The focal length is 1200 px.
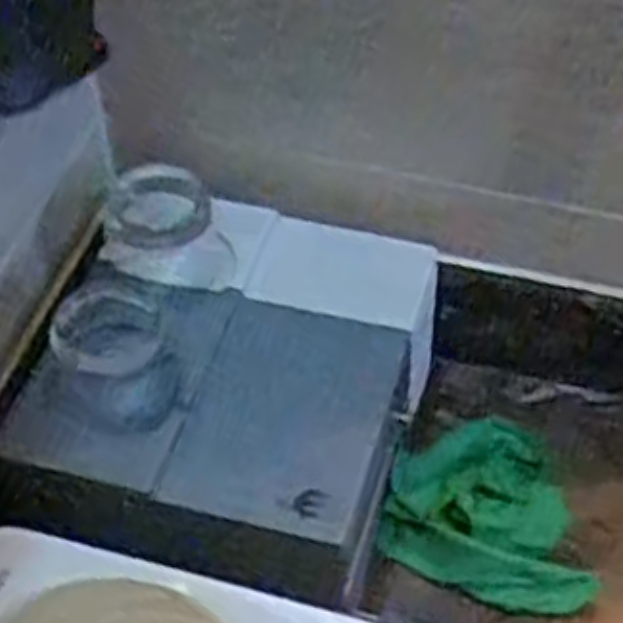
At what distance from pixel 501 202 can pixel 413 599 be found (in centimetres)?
27.6

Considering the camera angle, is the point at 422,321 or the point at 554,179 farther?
the point at 422,321

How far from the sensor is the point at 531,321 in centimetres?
87.7

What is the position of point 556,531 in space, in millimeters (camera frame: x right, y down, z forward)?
(169, 152, 819)

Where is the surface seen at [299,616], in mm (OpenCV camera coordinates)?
(-6, 168, 662)

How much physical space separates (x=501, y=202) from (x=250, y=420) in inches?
9.17

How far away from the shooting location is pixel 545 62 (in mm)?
741

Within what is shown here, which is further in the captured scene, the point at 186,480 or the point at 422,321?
the point at 422,321

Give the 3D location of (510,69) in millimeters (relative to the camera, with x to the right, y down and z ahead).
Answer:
(126, -152, 755)

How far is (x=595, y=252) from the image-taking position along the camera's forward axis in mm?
832

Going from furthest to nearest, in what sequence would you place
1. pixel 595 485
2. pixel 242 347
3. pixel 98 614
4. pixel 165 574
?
pixel 595 485 → pixel 242 347 → pixel 165 574 → pixel 98 614

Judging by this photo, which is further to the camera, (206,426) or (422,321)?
(422,321)

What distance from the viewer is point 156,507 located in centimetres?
70.8

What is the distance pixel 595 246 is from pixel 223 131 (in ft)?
0.909

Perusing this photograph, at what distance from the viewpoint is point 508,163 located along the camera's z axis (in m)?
0.819

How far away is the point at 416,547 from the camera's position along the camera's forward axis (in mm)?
816

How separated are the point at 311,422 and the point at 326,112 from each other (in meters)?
0.223

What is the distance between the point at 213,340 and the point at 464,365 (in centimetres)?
24.1

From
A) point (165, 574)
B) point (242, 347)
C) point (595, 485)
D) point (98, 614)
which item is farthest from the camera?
point (595, 485)

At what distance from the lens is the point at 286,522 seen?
699mm

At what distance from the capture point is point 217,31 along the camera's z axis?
31.56 inches

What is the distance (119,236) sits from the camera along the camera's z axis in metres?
0.800

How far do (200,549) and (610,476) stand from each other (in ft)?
1.084
